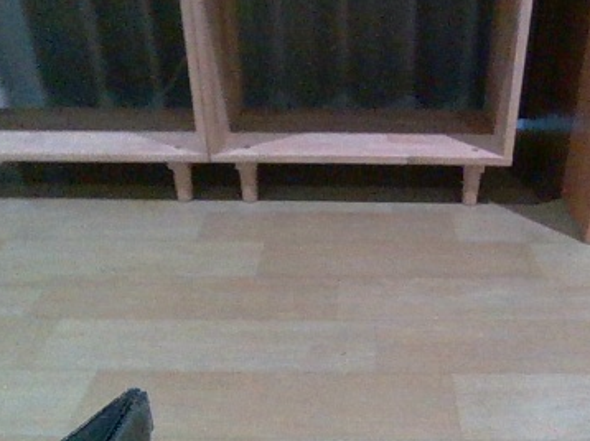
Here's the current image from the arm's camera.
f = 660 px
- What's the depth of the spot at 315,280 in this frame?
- 109.0 cm from the camera.
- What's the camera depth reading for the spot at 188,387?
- About 87.9 cm from the camera.
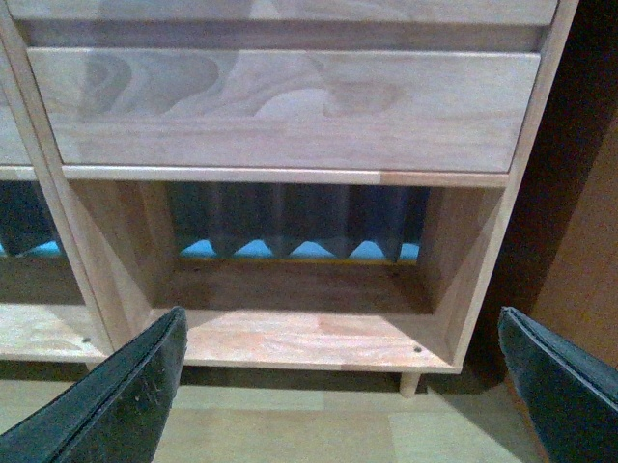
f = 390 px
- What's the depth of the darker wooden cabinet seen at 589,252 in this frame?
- 46.5 cm from the camera.
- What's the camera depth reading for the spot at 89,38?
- About 38.5 cm from the camera.
